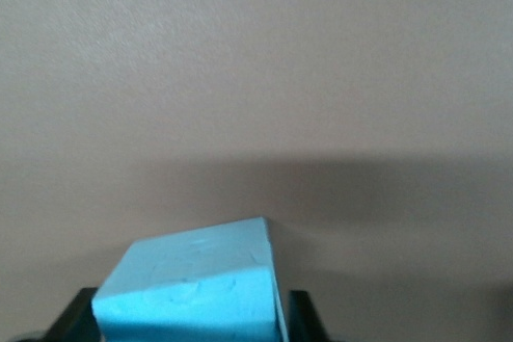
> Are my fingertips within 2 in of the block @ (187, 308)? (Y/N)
Y
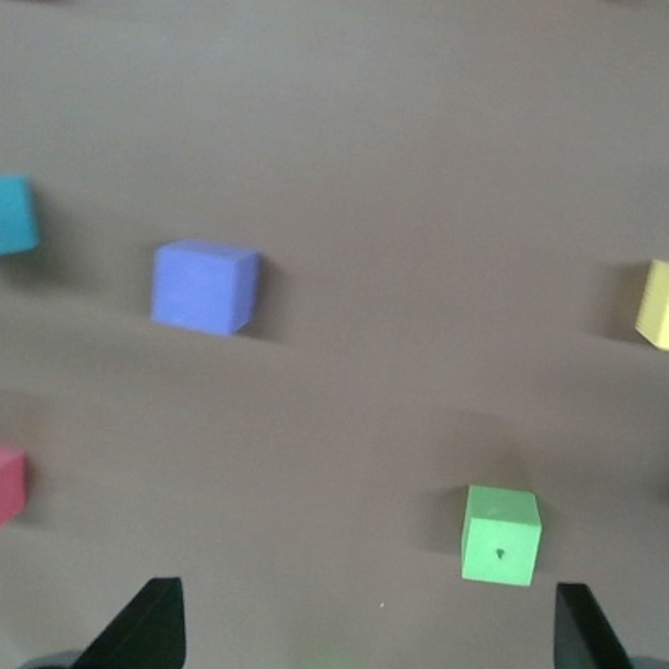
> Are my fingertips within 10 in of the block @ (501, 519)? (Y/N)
N
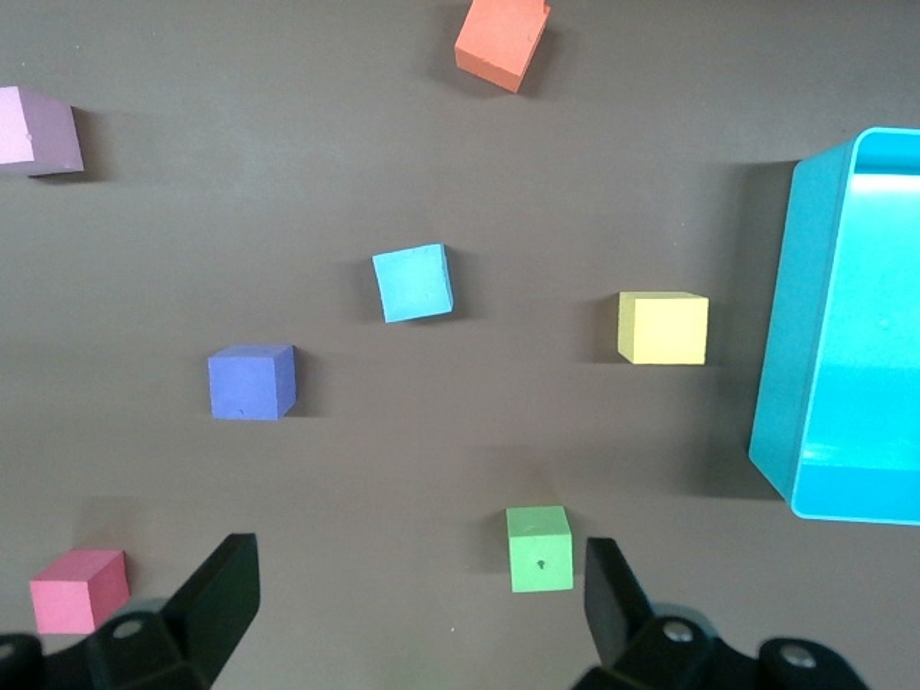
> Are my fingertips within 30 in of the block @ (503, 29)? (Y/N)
Y
